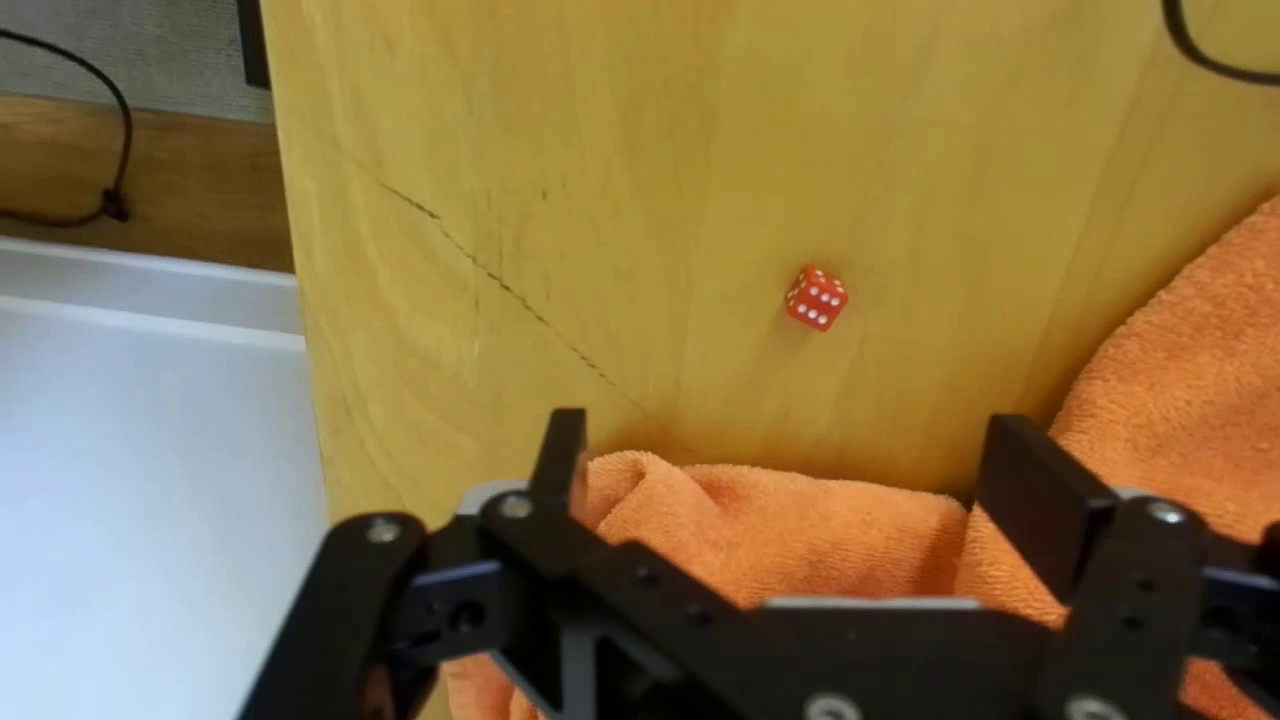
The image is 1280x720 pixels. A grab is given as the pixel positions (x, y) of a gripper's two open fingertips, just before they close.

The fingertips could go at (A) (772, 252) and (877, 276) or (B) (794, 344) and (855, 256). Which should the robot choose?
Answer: B

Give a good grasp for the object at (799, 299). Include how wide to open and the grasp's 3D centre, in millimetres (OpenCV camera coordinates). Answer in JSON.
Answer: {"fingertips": [[765, 270], [862, 323]], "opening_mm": 40, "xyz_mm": [59, -23, 255]}

